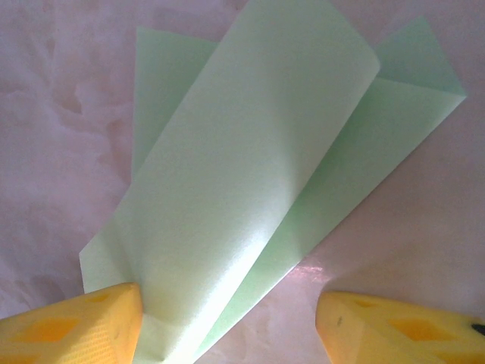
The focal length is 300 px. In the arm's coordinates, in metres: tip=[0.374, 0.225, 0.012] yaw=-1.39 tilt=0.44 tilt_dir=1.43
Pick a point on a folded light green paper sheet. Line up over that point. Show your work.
Folded light green paper sheet: at (249, 151)
Where the gripper would land: (247, 293)
Error right in the image ≈ 0.002 m
Error up in the image ≈ 0.046 m
Image right, in the arm's axes = (cos(yaw), sin(yaw)) = (cos(-1.39), sin(-1.39)) = (0.180, -0.984)
Image up, in the arm's axes = (-sin(yaw), cos(yaw)) = (0.984, 0.180)
Move = error right × image right + error up × image up = 0.002 × (0.180, -0.984) + 0.046 × (0.984, 0.180) = (0.046, 0.006) m
New position = tip + move = (0.374, 0.225) + (0.046, 0.006) = (0.420, 0.231) m
Length of the move = √(0.046² + 0.006²) = 0.046 m
Lined up before the move (within 0.02 m)? 0.046 ≥ 0.02, so no
